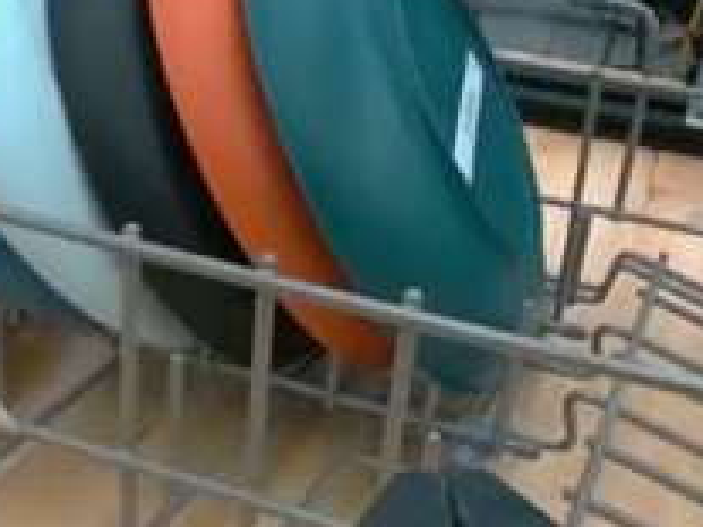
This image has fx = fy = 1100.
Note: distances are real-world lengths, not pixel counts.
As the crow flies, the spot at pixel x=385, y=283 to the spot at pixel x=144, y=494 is 107 mm.
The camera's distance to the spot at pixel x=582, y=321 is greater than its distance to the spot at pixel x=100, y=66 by 180 mm.
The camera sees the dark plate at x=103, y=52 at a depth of 310 mm.
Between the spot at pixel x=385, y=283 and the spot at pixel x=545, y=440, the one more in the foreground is the spot at pixel x=385, y=283.
